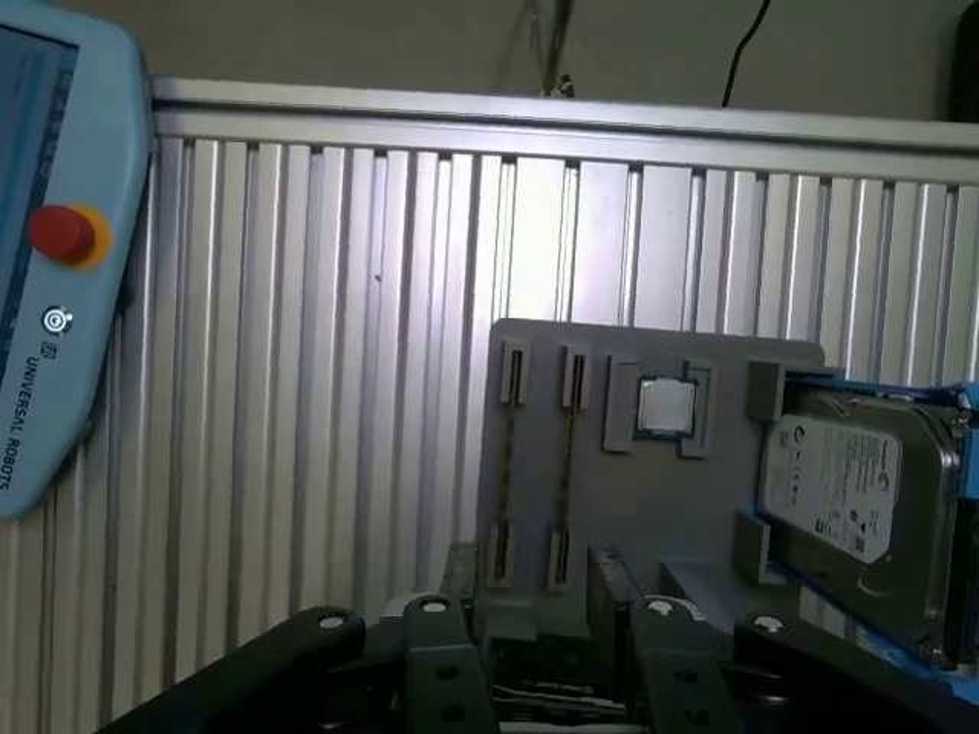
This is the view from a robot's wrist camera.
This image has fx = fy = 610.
Does the width of the square silver processor at 667,398 exceed 2 cm? (Y/N)

Y

Camera distance of the hard drive at 865,496? Tell me briefly.

Its depth is about 26.9 cm.

So how far is the hard drive at 865,496 from the square silver processor at 667,398? Tell me briefly.

That's roughly 11.6 cm.

